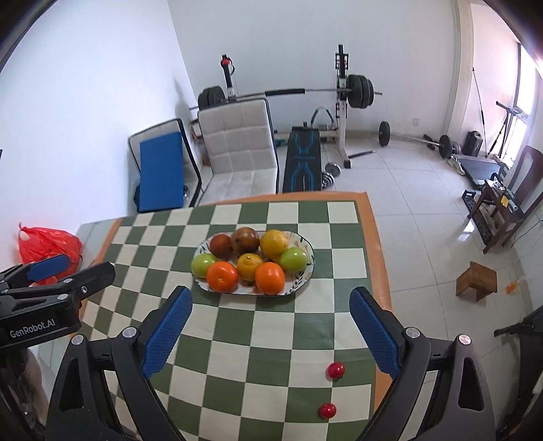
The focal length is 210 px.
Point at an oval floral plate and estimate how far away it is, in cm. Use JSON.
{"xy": [307, 268], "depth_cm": 42.8}
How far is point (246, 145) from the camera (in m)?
1.106
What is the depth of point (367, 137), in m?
2.110
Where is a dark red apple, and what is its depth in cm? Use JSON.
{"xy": [245, 240], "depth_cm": 43.8}
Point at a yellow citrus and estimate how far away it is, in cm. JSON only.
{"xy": [273, 243], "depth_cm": 43.0}
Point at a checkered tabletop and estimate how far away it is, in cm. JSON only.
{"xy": [238, 339], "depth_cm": 37.3}
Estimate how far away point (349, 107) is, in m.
1.869
